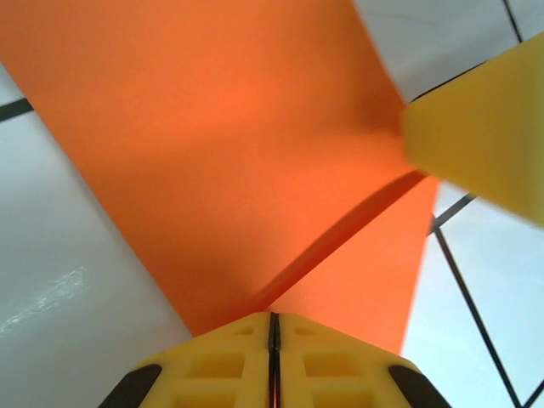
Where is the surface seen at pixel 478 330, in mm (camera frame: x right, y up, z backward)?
(92, -55, -147)

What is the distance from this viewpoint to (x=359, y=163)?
0.125m

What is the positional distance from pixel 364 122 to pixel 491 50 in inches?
3.45

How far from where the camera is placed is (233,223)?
10.7 centimetres

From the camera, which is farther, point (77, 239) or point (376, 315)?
point (376, 315)

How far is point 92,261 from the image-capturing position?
3.68 inches

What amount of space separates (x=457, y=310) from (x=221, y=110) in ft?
0.418

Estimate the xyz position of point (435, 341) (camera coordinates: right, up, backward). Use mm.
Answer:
(68, -56, -138)

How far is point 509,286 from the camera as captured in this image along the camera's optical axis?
0.513ft

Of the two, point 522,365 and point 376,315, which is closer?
point 376,315

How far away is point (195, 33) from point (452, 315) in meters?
0.147

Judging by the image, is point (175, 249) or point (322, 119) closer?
point (175, 249)

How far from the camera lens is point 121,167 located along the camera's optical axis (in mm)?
95

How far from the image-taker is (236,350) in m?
0.071

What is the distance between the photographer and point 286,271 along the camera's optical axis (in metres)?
0.113

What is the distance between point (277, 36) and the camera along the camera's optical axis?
11.5 cm

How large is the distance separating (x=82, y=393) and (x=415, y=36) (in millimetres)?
175

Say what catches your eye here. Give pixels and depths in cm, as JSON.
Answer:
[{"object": "paper", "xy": [213, 127], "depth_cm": 10.4}]
